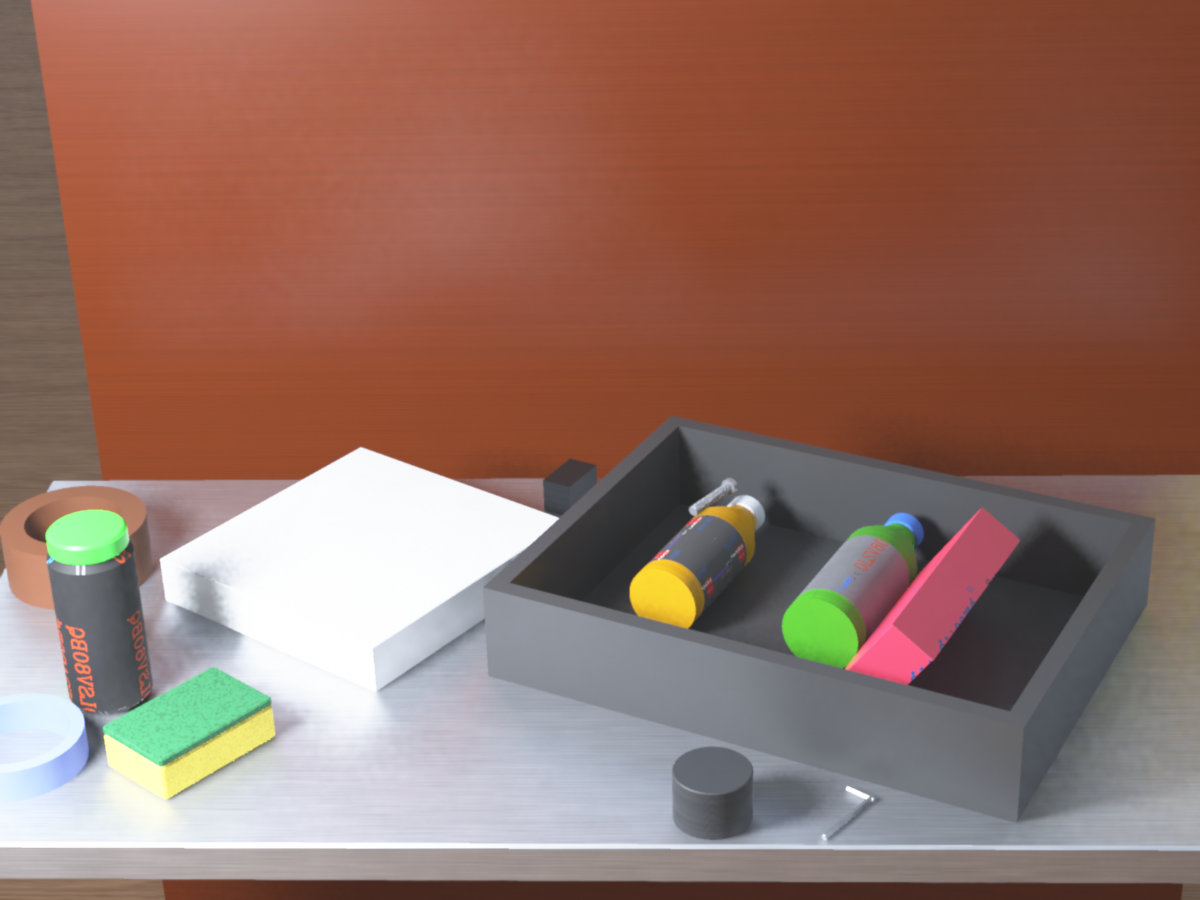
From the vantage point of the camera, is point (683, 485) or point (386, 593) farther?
point (683, 485)

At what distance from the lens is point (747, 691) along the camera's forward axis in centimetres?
151.6

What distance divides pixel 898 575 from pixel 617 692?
0.763 feet

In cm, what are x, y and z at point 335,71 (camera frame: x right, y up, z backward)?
(-22.7, 32.4, -191.6)

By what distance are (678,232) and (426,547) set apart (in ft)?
1.376

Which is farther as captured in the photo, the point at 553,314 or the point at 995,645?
the point at 553,314

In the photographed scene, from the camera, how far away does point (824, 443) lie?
206.2 cm

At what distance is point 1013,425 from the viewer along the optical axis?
2.046m

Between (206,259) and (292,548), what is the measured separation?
39.0 cm

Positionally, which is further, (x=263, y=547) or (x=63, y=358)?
(x=63, y=358)

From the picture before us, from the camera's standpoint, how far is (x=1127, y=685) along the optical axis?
1593 mm

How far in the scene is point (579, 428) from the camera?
2.066 metres

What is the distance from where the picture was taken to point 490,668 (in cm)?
162.3

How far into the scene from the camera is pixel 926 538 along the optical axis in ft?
5.711

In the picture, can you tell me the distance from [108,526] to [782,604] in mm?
505

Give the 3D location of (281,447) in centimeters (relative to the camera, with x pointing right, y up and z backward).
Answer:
(-29.7, 0.2, -208.8)

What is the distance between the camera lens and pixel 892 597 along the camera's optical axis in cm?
163.5
